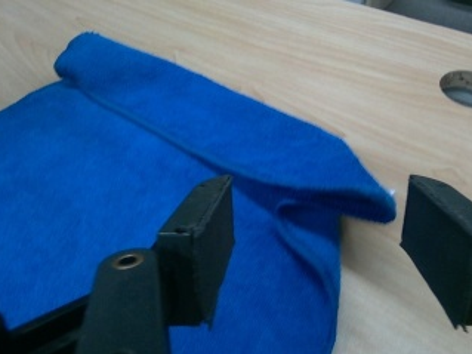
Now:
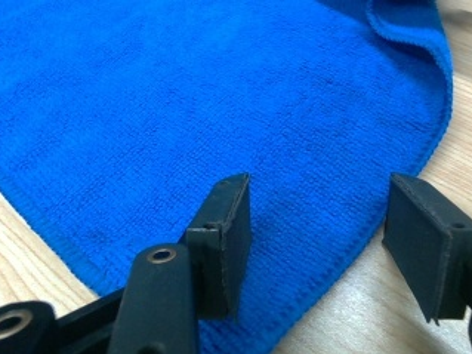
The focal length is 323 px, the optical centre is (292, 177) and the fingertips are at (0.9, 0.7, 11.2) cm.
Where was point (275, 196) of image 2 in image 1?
out of view
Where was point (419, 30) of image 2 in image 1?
[317, 238]
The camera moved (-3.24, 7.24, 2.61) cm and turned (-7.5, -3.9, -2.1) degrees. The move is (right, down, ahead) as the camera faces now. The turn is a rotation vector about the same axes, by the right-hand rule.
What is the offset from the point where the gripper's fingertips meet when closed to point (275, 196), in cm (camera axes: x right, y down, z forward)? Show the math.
Same point in image 1: out of view, so can't triangulate
Depth ≈ 10.1 cm
Right of the camera = (x − centre x) × depth / focal length = (275 − 292) × 10.1 / 323 = -0.5 cm
Down from the camera = (y − centre y) × depth / focal length = (196 − 177) × 10.1 / 323 = 0.6 cm
From the fingertips = (right, down, depth) − fingertips = (-0.5, 0.6, 10.1) − (0.9, 0.7, 11.2) = (-1.4, -0.1, -1.1) cm
If I closed now, would that point be between the fingertips? yes
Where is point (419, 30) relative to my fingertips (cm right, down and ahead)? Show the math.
Same point in image 1: (317, 238)
Lens distortion: small
Corrected for the turn = (317, 238) rotated by (7.5, 3.9, 2.1) degrees = (337, 197)
Parallax in y = 197 − 30 = 167 px
Pixels from centre = 197 − 177 = 20 px
Depth = (focal length × move down − pixels from centre × move ahead) / parallax = (323 × 7.24 − 20 × 2.61) / 167 = (2338.52 − 52.2) / 167 = 2286.32 / 167 = 13.7 cm
Right of the camera = (x − centre x) × depth / focal length = (419 − 292) × 13.7 / 323 = 5.4 cm
Down from the camera = (y − centre y) × depth / focal length = (30 − 177) × 13.7 / 323 = -6.2 cm
From the fingertips = (right, down, depth) − fingertips = (5.4, -6.2, 13.7) − (0.9, 0.7, 11.2) = (4.5, -6.9, 2.5) cm
If I closed now, would that point be between the fingertips? no
